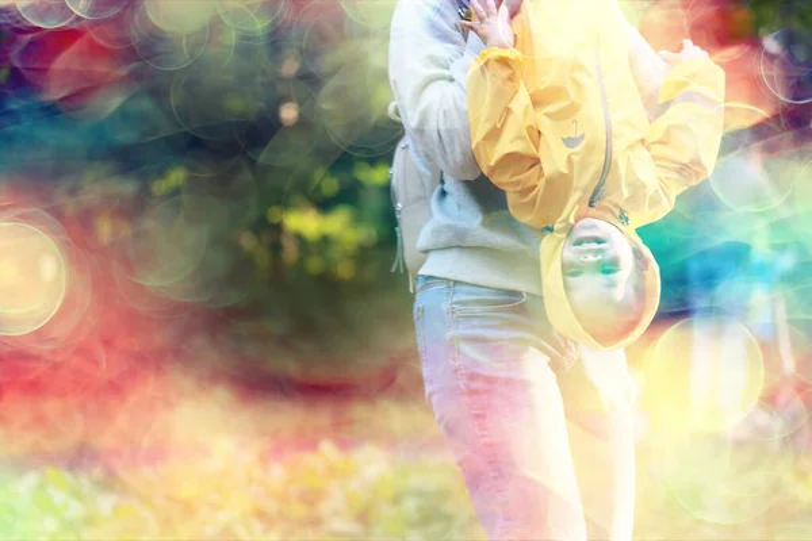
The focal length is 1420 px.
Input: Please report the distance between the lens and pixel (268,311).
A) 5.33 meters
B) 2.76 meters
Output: B
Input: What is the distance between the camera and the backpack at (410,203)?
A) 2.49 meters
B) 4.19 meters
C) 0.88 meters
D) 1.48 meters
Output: A
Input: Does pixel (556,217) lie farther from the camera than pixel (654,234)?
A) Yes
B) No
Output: B
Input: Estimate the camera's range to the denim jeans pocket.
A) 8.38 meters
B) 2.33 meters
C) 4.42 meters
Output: B
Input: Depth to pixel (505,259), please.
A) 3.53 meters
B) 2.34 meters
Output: B
